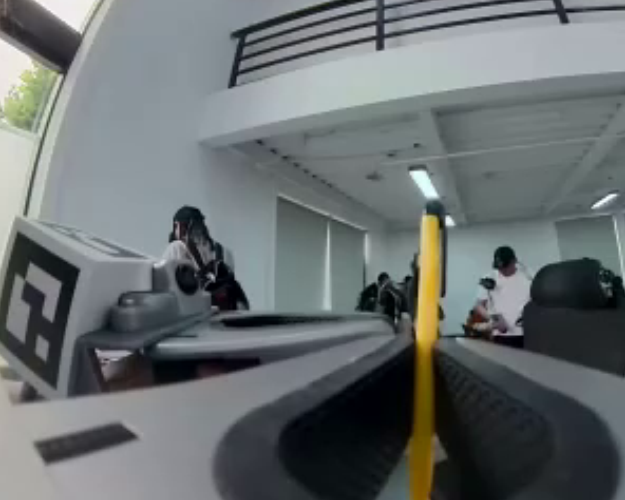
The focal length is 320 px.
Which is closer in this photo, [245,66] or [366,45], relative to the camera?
[366,45]

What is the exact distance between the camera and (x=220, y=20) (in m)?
2.921

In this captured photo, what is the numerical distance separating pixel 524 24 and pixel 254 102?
238.4 centimetres

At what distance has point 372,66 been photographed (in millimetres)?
2110

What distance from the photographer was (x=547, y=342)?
1.008 meters

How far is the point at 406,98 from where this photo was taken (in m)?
1.976

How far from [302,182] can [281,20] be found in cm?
198.5

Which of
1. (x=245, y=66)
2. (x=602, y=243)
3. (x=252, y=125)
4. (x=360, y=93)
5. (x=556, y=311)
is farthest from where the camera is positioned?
(x=602, y=243)

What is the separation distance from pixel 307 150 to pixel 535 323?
9.974ft

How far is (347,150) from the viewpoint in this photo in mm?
3470

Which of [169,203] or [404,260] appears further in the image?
[404,260]

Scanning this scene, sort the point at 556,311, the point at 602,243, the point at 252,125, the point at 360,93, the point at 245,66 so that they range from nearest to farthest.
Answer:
the point at 556,311 → the point at 360,93 → the point at 252,125 → the point at 245,66 → the point at 602,243

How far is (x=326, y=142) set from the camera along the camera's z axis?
130.53 inches

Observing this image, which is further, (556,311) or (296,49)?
(296,49)

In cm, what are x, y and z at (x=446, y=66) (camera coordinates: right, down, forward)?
(85.5, -127.0, 182.3)

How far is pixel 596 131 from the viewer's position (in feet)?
7.559

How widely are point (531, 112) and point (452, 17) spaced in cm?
115.6

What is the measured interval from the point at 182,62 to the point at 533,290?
3.168 m

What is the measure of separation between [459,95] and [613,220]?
167.82 inches

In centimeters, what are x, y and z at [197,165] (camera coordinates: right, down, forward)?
(-105.2, -71.2, 292.2)

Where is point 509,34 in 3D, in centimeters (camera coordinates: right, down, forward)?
(127.9, -150.6, 158.7)

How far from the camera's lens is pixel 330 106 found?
2.268 m

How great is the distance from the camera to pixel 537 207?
403.5 centimetres
